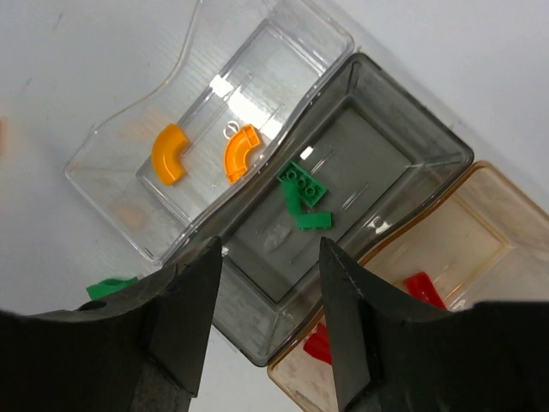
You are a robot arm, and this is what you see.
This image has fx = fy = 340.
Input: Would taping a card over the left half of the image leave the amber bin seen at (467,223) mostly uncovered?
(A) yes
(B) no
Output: A
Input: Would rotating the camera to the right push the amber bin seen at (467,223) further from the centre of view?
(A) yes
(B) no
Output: B
